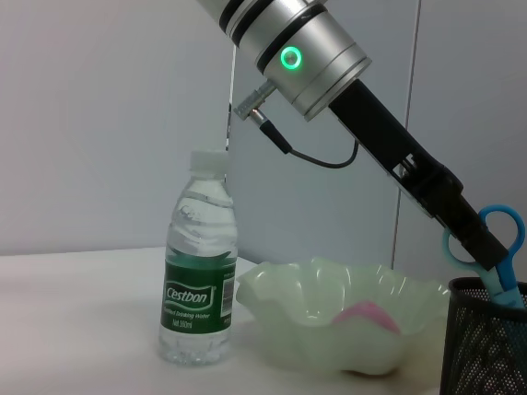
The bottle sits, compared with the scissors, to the left in the photo.
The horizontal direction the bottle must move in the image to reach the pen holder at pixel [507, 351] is right.
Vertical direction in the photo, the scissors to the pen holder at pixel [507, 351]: down.
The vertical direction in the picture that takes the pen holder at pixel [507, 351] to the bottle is up.
